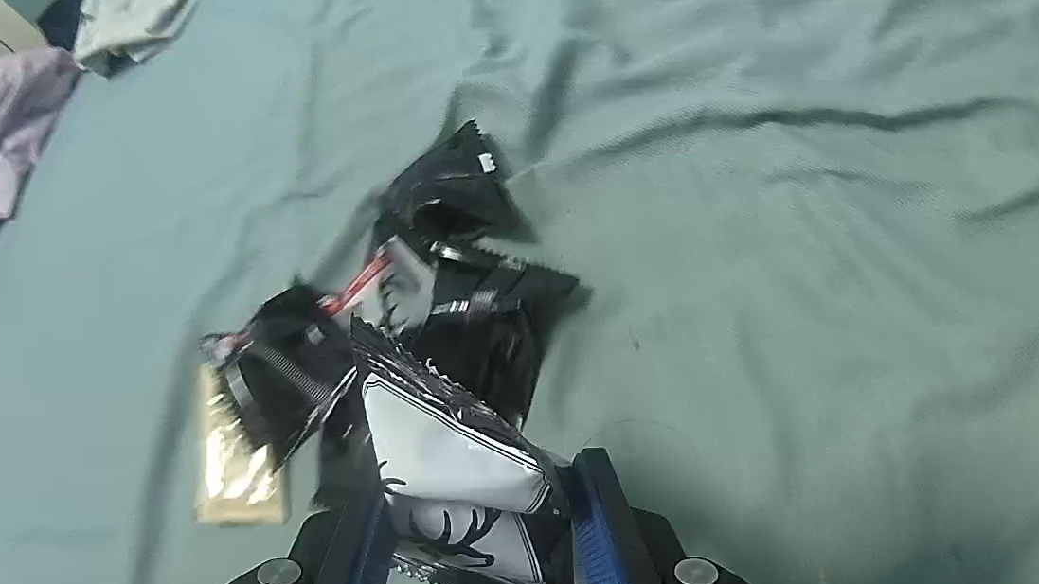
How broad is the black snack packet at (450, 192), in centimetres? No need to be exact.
4
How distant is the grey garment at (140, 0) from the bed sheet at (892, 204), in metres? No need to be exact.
0.72
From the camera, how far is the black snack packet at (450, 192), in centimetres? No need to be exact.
23
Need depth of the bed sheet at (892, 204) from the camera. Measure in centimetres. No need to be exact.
18
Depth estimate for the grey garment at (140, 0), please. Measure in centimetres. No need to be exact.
52
